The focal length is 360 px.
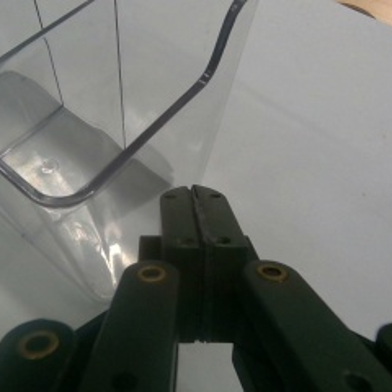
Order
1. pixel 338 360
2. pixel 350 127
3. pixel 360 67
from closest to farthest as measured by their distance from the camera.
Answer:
pixel 338 360 < pixel 350 127 < pixel 360 67

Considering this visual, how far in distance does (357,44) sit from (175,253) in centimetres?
20.5

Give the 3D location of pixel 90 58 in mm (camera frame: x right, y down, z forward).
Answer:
(-61, -79, 198)

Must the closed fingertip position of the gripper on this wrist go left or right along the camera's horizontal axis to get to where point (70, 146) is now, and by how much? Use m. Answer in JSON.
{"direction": "left", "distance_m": 0.058}

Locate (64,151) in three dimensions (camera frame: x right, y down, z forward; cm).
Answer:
(-6.4, -2.2, 16.6)

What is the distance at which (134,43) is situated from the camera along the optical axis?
20.9 cm

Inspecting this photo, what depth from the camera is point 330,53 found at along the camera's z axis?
8.53 inches

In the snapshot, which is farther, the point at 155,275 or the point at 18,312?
the point at 18,312

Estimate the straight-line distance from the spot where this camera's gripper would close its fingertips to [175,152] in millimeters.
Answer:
67

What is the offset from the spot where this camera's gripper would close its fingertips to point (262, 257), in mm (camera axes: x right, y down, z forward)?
(31, 19, 39)

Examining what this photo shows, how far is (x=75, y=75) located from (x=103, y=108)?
0.092 feet

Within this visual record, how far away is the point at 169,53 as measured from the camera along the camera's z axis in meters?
0.210

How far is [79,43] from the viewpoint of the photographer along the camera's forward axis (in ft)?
0.659

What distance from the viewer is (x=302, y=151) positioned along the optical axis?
180 mm

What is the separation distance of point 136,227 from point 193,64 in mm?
111

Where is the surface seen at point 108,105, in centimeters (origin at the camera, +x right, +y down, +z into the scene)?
(-4.7, -4.8, 18.5)

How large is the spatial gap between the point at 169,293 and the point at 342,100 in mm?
172

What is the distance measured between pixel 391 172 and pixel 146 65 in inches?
5.49

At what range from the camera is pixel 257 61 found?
206mm

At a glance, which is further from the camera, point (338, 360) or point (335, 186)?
point (335, 186)

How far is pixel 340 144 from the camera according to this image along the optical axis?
185 mm

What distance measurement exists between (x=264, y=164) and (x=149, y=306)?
0.409 ft

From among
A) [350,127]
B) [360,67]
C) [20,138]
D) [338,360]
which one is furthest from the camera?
[360,67]

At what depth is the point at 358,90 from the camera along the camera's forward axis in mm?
204

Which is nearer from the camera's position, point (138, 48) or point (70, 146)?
point (70, 146)

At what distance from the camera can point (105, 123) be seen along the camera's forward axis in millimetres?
179

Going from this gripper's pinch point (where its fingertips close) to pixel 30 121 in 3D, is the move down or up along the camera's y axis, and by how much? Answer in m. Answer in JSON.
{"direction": "up", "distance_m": 0.044}
